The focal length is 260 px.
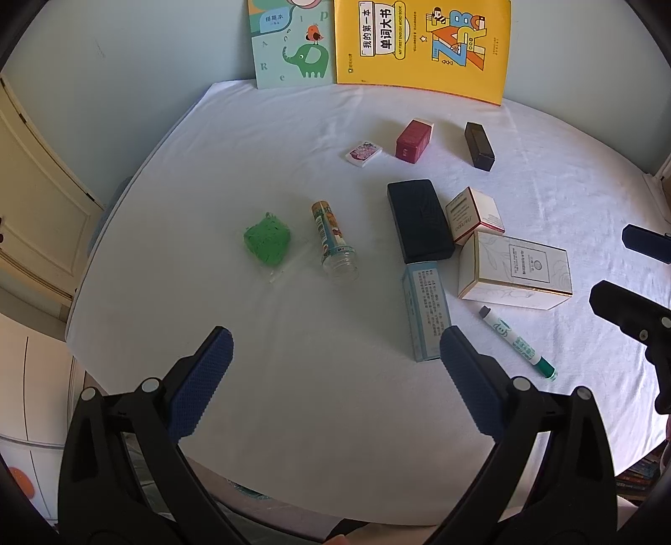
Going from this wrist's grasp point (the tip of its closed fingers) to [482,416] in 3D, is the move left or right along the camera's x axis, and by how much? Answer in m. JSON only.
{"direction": "right", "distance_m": 0.049}

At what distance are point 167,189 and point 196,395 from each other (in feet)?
1.253

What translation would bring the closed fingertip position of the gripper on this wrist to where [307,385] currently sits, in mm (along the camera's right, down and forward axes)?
(-25, 71, 74)

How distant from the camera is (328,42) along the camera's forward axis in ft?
1.166

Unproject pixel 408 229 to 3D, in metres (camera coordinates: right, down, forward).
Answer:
(0.068, -0.031, 0.238)

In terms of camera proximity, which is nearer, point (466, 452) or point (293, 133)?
point (466, 452)

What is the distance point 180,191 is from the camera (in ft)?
1.086

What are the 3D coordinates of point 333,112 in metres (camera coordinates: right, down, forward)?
(-0.005, -0.242, 0.368)

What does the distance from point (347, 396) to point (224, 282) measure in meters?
0.168

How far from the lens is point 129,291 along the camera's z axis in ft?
0.869

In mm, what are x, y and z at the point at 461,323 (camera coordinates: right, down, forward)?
(113, 56, 212)

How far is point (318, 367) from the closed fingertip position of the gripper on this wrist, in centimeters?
9.9

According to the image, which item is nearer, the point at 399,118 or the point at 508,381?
the point at 508,381

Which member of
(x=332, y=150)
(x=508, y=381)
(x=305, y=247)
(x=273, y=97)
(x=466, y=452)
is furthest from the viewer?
(x=273, y=97)

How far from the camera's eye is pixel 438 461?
0.526ft

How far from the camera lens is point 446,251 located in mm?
226

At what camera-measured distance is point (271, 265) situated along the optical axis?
259 mm

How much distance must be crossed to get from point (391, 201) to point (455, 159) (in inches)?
5.18

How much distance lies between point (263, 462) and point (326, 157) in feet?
1.153

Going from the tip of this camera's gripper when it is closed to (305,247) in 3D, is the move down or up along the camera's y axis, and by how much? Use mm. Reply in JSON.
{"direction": "up", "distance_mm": 50}

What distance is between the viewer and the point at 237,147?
0.356 meters

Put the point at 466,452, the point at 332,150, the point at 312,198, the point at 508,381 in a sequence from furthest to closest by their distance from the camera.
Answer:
1. the point at 332,150
2. the point at 312,198
3. the point at 466,452
4. the point at 508,381

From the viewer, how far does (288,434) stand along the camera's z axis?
0.186 meters

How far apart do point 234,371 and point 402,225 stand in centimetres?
21.2

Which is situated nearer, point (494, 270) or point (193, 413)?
point (193, 413)

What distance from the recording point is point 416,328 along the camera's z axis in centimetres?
19.5

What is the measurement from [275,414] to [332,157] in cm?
30.1
